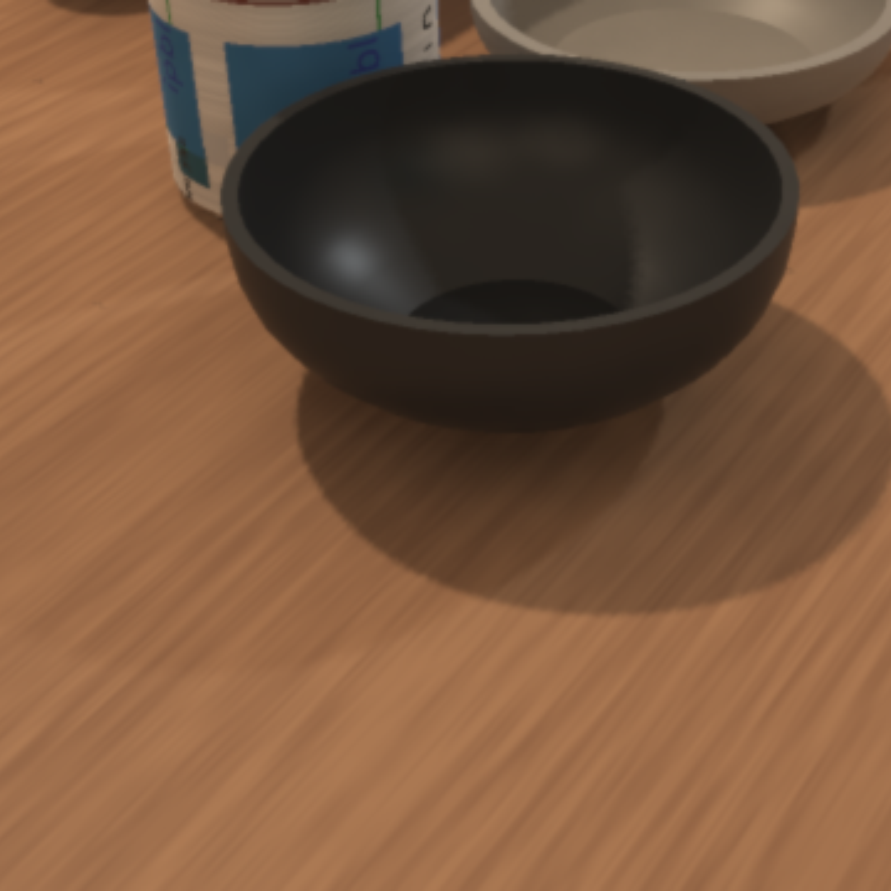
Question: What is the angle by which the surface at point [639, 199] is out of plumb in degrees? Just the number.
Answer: 41

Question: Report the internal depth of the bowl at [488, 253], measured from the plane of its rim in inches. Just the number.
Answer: 1.6

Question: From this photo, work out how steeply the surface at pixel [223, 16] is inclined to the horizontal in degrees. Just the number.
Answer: 90

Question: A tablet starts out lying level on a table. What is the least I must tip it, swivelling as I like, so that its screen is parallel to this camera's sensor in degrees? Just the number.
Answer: 53

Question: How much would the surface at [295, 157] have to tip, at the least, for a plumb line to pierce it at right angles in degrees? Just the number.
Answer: 83

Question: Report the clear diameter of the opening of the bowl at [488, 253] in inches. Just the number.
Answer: 4.2

